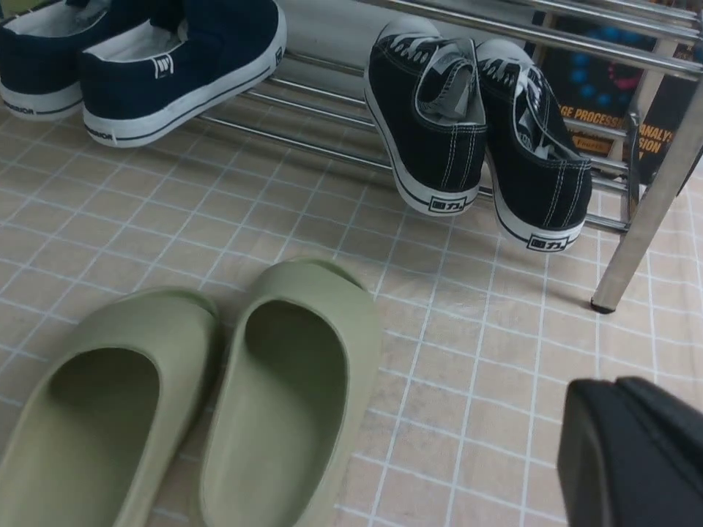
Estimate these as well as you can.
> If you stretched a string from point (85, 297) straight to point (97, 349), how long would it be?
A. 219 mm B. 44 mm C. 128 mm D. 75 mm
C
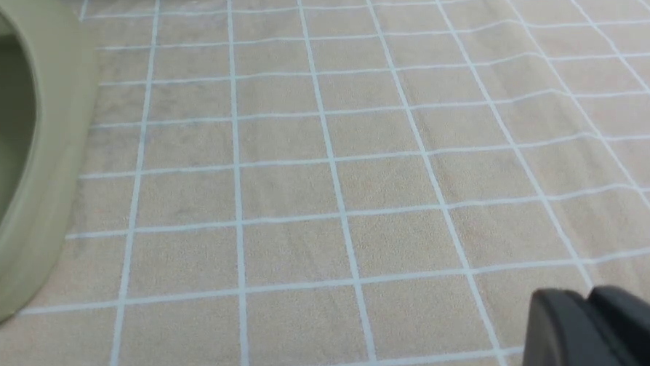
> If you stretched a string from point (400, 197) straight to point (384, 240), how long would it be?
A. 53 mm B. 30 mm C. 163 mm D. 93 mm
B
